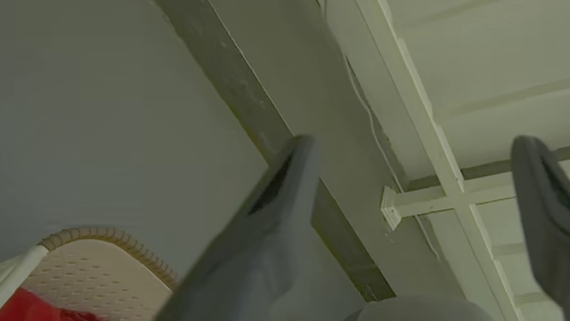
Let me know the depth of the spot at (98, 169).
about 589 mm
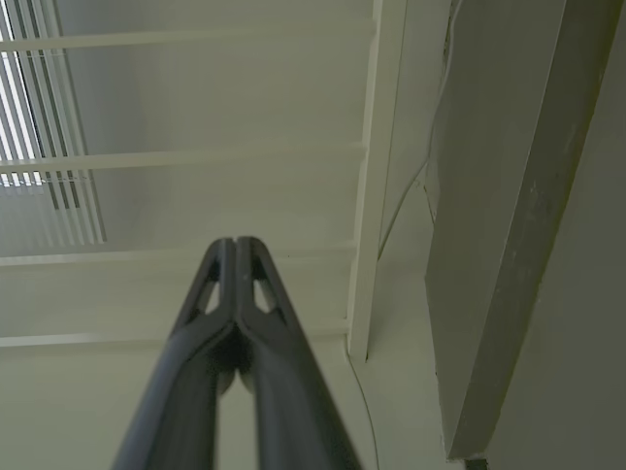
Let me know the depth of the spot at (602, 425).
about 713 mm
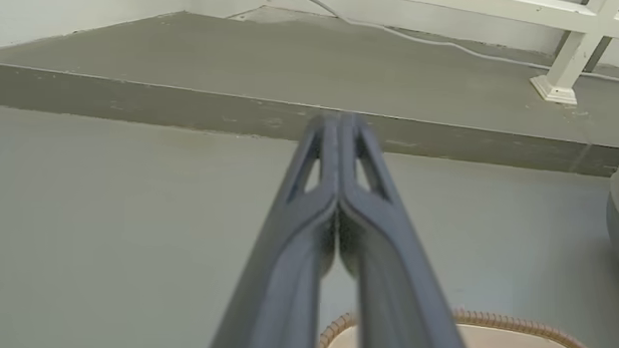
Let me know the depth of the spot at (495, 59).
about 988 mm
